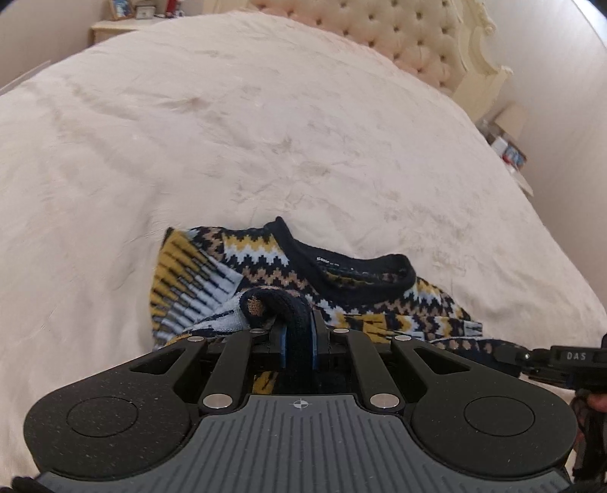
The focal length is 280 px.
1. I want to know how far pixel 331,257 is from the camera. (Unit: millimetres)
around 338 millimetres
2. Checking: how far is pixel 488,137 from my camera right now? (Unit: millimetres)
around 1384 millimetres
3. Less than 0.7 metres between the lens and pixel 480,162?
no
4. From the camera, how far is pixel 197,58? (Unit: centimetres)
around 55.5 centimetres
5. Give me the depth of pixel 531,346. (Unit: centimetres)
around 35.8 centimetres
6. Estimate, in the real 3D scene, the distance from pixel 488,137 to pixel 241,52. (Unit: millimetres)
around 1556 millimetres
